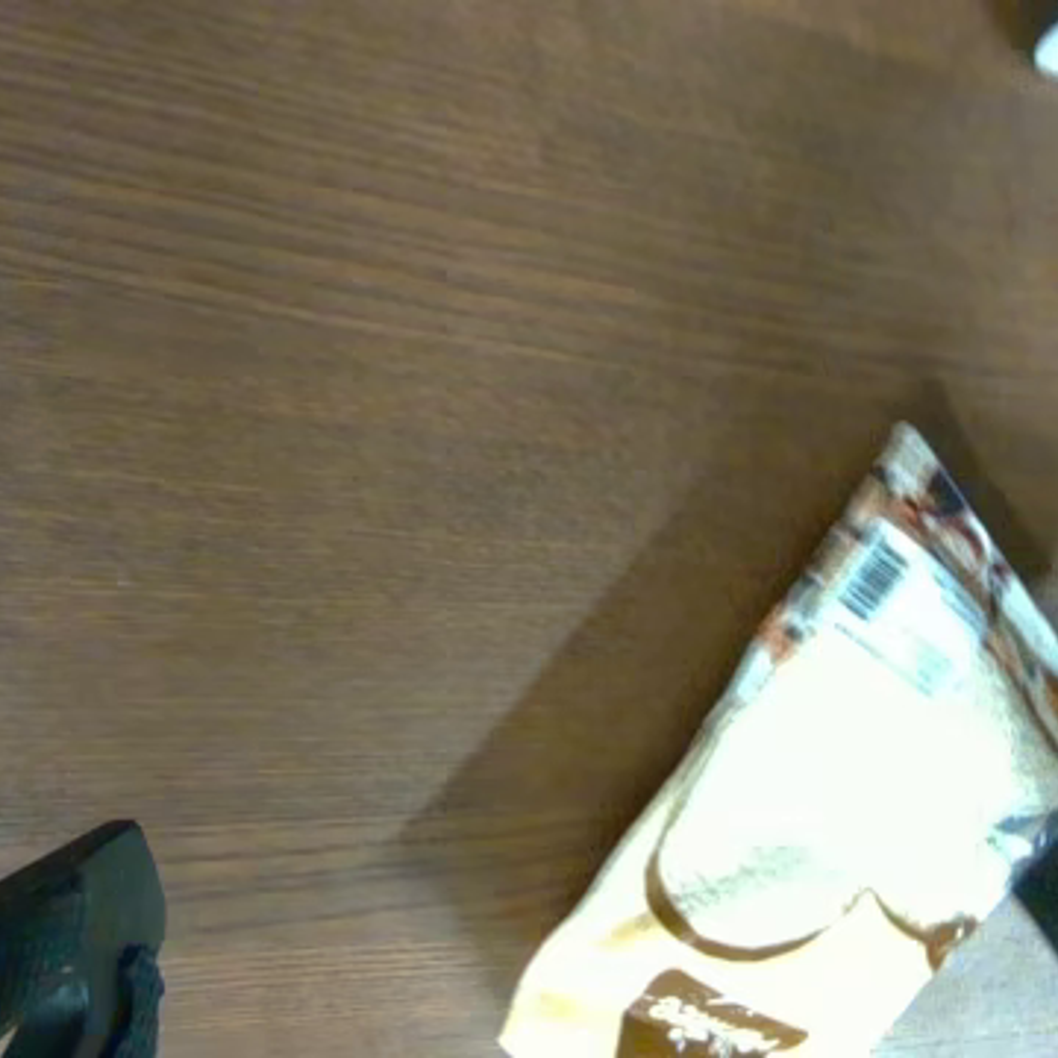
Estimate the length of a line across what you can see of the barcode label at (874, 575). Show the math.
Actual size: about 2.3 cm
Edges: (852, 610), (893, 549)
Size in the image = sqrt((893 - 852)^2 + (610 - 549)^2) = 73 px
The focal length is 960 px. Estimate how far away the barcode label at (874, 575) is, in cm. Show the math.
Depth = focal length * actual size / size in the image = 960 * 2.3 / 73 = 30.2 cm
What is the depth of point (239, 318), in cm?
24.5
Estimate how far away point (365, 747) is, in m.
0.27
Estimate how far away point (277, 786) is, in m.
0.27
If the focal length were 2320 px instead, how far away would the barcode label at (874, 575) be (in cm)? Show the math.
Depth = focal length * actual size / size in the image = 2320 * 2.3 / 73 = 73.1 cm
